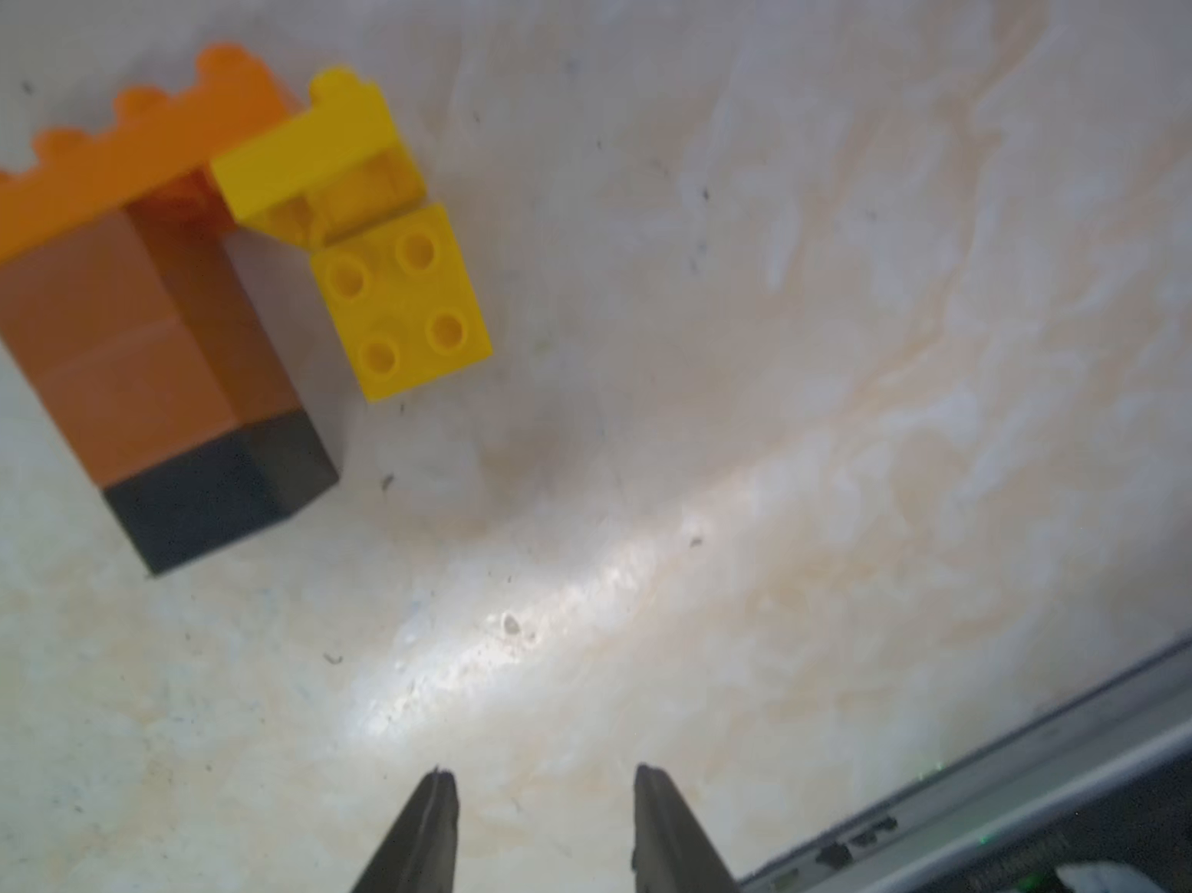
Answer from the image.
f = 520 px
If a cloth were dragged sideways across the view toward the right, which would be the final one it met, the long orange lego brick near 91,174 or the yellow brick near 393,276? the yellow brick
If the camera were centred on the yellow brick near 393,276 and should pan to centre the long orange lego brick near 91,174, which pan direction would be an error, right or left? right
